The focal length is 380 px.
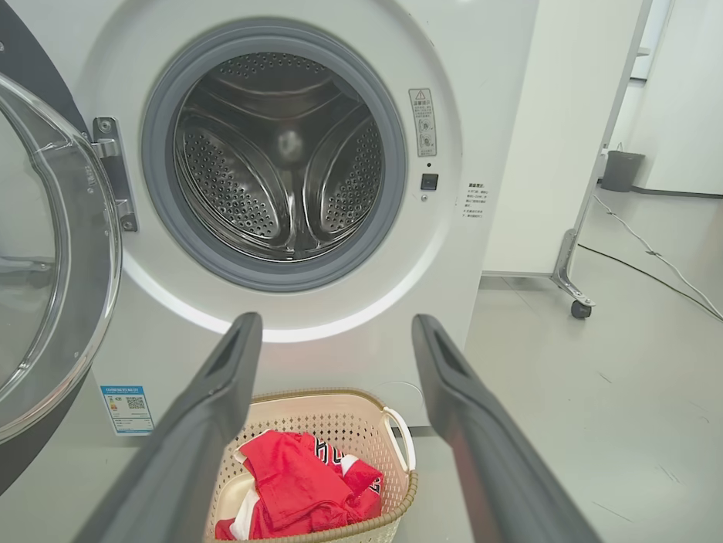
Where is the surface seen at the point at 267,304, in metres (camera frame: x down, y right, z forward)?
(0.046, -0.130, 0.513)

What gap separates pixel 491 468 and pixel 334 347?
50.8cm

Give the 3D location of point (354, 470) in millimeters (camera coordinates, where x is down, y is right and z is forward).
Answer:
(278, -9, 512)

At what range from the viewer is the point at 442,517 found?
54.4cm

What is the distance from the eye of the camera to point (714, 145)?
8.837 ft

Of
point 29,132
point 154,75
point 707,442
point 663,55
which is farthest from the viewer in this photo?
point 663,55

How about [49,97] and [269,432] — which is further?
[269,432]

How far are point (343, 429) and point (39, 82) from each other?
54.7 cm

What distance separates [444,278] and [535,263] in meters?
0.82

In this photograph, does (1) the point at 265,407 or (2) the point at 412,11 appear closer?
(2) the point at 412,11

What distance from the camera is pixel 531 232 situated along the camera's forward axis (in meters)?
1.16

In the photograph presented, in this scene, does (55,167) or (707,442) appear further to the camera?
(707,442)

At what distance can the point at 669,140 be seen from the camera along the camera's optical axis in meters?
2.65

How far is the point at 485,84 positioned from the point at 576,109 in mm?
746

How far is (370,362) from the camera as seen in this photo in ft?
1.93

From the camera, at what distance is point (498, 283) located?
1264 mm

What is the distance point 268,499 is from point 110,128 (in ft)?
1.58

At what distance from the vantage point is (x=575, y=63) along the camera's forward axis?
946mm

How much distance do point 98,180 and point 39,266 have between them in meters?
0.11

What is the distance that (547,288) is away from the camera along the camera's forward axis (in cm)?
128.1

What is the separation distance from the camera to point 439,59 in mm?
406

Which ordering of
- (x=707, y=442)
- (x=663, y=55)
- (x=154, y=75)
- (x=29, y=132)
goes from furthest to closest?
(x=663, y=55) > (x=707, y=442) > (x=154, y=75) > (x=29, y=132)

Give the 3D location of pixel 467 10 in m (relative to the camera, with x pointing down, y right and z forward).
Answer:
(-0.259, 0.106, 0.382)
